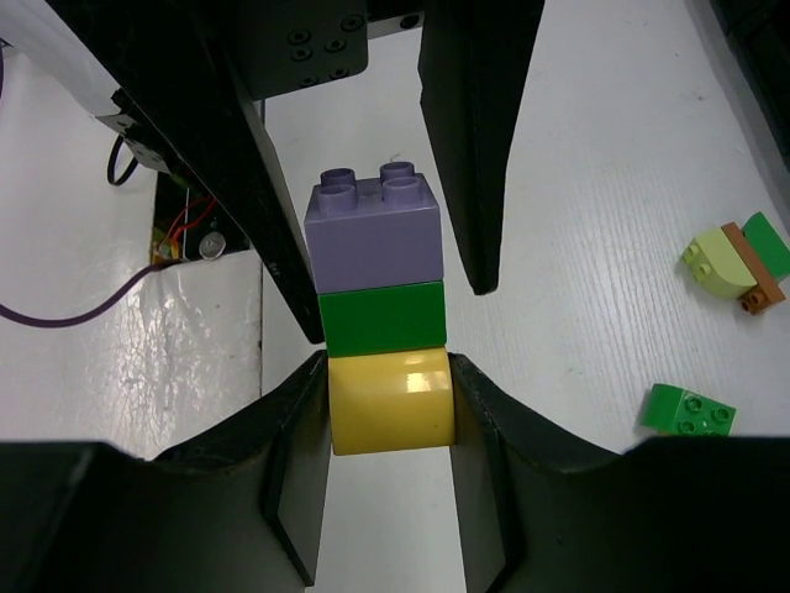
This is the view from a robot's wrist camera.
Q1. Camera's view: is leftward or rightward the way to push the green brick at x=396, y=318 so it ends up touching the dark green lego at x=760, y=235?
A1. rightward

Q2. If a spotlight sweeping sideways lit the lilac brick at x=372, y=229 first and then the dark green lego at x=760, y=235, which way was it moving, left or right?
A2. right

Q3. Moving at the same steady speed straight from the camera, which could the gripper reach last, the dark green lego at x=760, y=235 or the lilac brick at x=372, y=229?
A3. the dark green lego

Q4. After mirroring the image top-to-bottom, which would appear higher, the lilac brick at x=372, y=229 or the green brick at x=396, y=318?
A4. the green brick

Q5. If they were matching objects, which would take up more pixels in this wrist-camera shot, the dark green lego at x=760, y=235 or the green brick at x=396, y=318?
A5. the green brick

